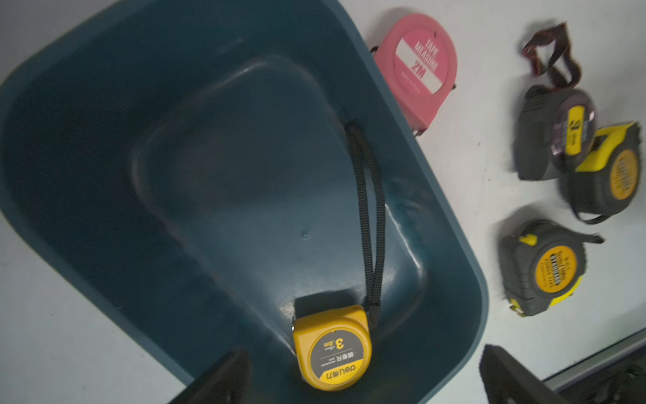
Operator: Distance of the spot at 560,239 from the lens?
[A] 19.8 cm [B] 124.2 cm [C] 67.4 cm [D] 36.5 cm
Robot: A
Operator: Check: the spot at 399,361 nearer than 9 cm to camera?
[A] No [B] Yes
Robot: A
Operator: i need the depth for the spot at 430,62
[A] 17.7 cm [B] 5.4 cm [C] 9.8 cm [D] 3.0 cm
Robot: A
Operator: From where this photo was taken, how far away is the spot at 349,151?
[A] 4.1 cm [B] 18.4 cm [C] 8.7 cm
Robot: B
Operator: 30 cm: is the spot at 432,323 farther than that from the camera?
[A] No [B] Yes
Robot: A
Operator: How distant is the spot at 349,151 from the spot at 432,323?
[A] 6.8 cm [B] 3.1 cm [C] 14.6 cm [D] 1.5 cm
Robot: C
